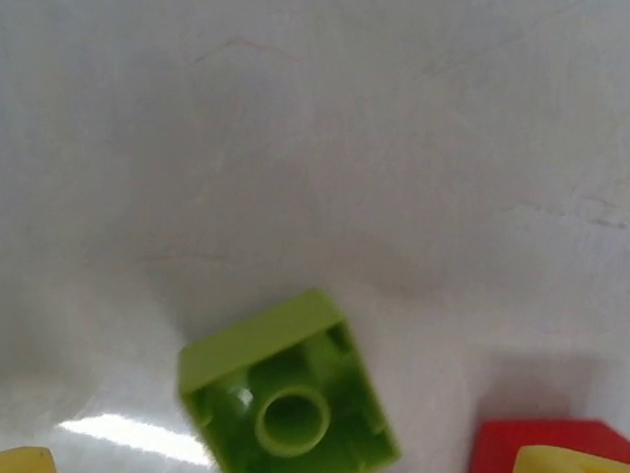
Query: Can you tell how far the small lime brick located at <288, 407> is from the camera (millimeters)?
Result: 101
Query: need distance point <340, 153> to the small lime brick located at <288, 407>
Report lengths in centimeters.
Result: 5.1
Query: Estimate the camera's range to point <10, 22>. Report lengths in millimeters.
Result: 94
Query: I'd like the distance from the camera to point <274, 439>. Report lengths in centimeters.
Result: 9.6
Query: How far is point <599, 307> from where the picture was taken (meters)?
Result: 0.131
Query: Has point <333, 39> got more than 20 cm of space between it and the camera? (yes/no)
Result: no
